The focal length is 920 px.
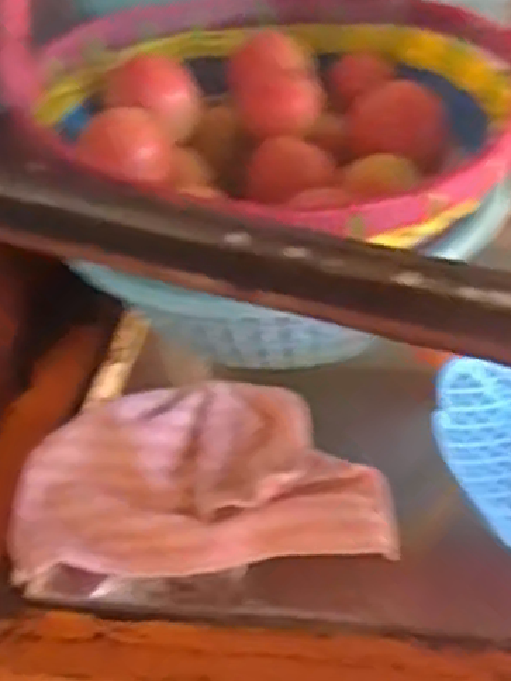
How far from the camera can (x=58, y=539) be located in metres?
0.55

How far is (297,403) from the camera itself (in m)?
0.60

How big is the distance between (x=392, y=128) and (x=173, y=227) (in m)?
0.30

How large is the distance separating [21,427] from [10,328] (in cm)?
8.9

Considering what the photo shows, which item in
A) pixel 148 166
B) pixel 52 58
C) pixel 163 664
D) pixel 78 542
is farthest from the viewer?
pixel 52 58

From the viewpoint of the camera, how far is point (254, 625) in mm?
496

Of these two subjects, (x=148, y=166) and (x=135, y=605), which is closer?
(x=135, y=605)

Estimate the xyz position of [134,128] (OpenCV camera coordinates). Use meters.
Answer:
(-0.077, -0.135, 0.611)

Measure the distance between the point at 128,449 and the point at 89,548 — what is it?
6.7cm

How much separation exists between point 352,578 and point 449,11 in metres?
0.44

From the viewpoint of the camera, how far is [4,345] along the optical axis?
69.8cm

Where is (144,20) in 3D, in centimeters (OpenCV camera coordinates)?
(-8.4, -24.2, 73.2)

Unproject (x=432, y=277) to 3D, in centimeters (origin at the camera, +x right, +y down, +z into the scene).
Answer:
(8.1, -2.8, 41.9)

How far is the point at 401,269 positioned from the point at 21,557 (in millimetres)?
290

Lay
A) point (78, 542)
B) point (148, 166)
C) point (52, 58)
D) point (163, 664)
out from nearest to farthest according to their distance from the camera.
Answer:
point (163, 664), point (78, 542), point (148, 166), point (52, 58)

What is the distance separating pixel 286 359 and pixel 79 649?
23.0 centimetres

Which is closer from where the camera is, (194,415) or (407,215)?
(407,215)

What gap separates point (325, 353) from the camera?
618 mm

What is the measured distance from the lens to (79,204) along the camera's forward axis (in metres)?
0.48

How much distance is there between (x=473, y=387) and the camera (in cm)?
55.3

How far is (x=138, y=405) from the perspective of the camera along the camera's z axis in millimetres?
598

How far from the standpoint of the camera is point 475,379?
1.824ft
